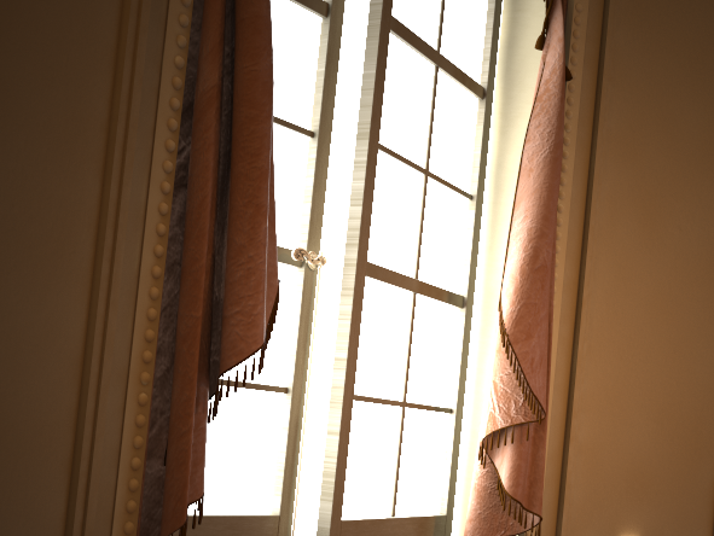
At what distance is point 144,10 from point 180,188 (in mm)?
350

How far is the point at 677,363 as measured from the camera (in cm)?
327

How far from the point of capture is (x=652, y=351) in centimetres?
323

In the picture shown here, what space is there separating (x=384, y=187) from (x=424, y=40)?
1.46 ft

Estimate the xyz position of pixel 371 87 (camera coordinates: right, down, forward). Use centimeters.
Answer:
(4, -44, 269)

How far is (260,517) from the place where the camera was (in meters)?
2.52

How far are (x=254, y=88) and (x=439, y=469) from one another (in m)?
1.39

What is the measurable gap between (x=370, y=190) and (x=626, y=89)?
102 centimetres

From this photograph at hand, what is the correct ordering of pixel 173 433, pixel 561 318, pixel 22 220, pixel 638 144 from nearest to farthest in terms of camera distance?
1. pixel 22 220
2. pixel 173 433
3. pixel 561 318
4. pixel 638 144

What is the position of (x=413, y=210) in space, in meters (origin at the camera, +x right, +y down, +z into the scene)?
(0.15, -0.15, 2.89)

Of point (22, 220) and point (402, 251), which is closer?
point (22, 220)

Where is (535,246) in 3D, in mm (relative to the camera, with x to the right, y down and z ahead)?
(480, -58, 2874)

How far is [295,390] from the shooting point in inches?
103

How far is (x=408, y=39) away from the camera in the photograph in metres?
2.84

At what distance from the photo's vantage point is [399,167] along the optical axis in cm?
282

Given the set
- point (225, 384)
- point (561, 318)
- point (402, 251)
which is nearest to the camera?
point (225, 384)

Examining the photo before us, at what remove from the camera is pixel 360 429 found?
267cm

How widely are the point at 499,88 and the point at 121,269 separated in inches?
67.0

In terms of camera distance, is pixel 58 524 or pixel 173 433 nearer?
pixel 58 524

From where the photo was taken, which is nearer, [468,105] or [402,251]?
[402,251]

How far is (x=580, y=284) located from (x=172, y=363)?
139cm

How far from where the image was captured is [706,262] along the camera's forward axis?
3359 millimetres

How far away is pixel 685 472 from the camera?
3.26 metres
